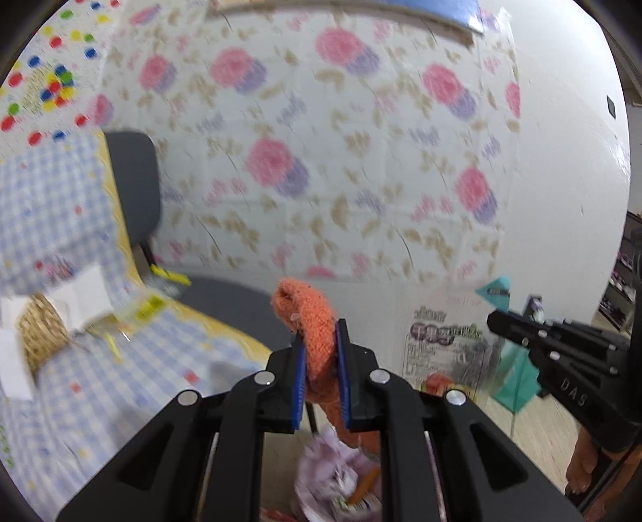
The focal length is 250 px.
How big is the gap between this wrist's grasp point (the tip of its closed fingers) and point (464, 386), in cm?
14.6

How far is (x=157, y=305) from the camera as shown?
361mm

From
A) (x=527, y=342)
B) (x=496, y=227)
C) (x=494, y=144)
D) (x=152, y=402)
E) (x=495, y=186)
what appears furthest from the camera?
(x=496, y=227)

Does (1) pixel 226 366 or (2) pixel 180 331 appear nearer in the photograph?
(1) pixel 226 366

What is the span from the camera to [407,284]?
63.2 cm

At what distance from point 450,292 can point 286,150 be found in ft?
1.531

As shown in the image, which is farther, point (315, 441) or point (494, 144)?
point (494, 144)

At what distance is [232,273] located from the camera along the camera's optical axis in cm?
63.6

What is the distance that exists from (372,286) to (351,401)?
58.6 cm

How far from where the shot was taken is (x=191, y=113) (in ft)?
1.492

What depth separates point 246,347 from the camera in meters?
0.297

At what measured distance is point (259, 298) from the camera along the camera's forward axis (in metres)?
0.402

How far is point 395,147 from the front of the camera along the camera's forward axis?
487 millimetres

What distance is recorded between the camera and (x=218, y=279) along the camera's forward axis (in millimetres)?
445

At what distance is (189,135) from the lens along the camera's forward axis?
18.93 inches

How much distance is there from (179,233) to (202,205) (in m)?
0.110

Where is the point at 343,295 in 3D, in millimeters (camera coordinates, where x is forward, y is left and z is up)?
(650, -60, -63)

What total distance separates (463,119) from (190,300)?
0.705m

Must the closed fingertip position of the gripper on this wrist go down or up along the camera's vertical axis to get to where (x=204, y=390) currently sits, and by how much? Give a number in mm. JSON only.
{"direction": "down", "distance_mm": 96}

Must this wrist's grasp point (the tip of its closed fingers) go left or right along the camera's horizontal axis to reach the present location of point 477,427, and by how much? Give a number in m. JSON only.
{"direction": "right", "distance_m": 0.043}

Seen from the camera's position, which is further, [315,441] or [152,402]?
[315,441]

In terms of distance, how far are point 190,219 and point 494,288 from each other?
2.124ft

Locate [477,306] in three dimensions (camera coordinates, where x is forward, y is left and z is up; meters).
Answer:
(0.162, -0.122, -0.027)

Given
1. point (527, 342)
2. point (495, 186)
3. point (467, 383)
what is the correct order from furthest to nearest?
point (495, 186) > point (467, 383) > point (527, 342)

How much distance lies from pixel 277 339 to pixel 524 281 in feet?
2.599

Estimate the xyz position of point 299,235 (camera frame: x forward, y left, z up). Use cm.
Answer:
(58.6, 5.1, 8.4)

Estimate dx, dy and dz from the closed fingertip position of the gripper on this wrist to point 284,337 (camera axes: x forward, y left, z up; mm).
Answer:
(204, 50, -58)
